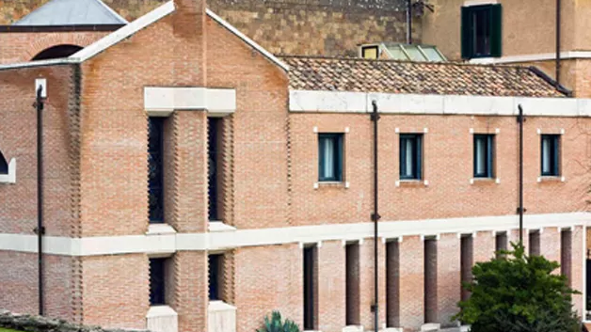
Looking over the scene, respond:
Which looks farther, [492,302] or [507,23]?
[507,23]

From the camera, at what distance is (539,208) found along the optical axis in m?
39.2

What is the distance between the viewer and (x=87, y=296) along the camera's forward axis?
1156 inches

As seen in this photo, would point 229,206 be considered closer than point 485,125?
Yes

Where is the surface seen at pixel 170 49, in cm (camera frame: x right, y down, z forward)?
(-265, -248, 3034)

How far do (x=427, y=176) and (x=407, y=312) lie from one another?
11.5 feet

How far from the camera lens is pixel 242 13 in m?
42.6

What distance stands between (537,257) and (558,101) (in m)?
6.37

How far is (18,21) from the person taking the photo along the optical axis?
37137 mm

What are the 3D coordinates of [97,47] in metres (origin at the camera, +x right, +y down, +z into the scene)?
(-4.08, -2.44, 29.34)

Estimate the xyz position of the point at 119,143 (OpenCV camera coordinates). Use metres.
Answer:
(-3.70, -0.47, 29.88)

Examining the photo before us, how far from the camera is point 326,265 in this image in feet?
112

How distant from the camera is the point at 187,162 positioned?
30529mm

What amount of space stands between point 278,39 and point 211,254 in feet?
44.8

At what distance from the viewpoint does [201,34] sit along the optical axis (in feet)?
101

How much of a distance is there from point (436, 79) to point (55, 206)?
12307 mm

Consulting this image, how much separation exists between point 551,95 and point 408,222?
729 cm

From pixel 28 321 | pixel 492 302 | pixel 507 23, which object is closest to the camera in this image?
pixel 28 321

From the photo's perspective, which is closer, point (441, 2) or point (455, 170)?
point (455, 170)

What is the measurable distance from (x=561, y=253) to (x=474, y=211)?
13.4ft

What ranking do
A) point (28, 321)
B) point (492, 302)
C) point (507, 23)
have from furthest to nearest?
point (507, 23), point (492, 302), point (28, 321)

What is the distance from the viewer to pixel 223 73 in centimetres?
3129

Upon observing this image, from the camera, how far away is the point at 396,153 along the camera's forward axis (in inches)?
1401
